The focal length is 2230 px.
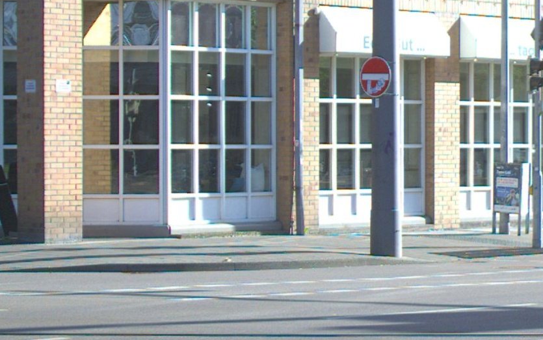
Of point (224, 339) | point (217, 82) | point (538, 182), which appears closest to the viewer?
point (224, 339)

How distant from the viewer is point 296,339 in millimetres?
17338

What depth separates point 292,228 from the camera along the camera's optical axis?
37.5 m

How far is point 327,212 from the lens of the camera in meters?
37.9

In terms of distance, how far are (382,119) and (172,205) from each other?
16.3 feet

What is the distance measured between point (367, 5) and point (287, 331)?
21.4m

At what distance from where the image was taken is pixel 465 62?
40.6 metres

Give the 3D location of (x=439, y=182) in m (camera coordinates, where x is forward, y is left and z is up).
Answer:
(40.53, -3.05, -0.24)

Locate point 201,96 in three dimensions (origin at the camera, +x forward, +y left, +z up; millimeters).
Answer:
(44638, 1401, 1470)

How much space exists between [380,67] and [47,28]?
7.50 m

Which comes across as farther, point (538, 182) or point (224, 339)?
point (538, 182)

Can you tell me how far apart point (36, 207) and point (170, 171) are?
7.96 meters

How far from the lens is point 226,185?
45094mm

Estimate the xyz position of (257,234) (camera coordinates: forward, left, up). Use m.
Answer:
(36.62, 0.24, -1.04)

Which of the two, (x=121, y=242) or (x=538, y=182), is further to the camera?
(x=538, y=182)

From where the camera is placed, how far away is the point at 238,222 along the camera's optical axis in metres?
36.9

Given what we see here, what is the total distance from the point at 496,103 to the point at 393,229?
390cm

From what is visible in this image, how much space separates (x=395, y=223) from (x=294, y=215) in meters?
2.31

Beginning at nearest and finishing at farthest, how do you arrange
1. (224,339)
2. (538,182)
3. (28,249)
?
(224,339), (28,249), (538,182)

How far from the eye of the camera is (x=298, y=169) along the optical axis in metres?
37.8

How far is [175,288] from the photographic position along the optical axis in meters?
24.6

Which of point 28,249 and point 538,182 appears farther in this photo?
point 538,182

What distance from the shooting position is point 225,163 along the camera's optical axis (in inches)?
1772
